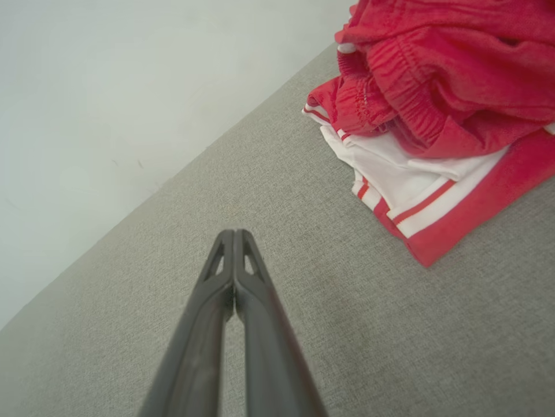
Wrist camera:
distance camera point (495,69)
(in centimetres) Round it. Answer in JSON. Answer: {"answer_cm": 12}
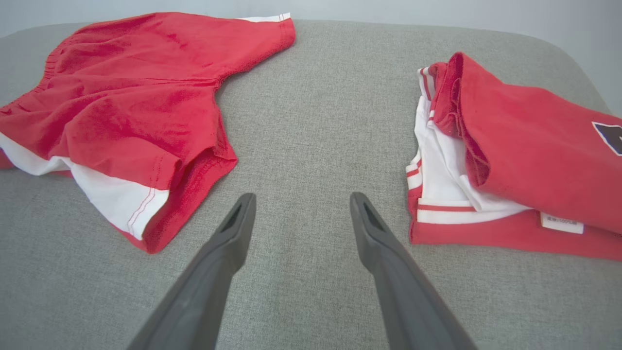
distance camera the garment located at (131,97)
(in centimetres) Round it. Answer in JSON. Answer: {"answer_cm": 20}
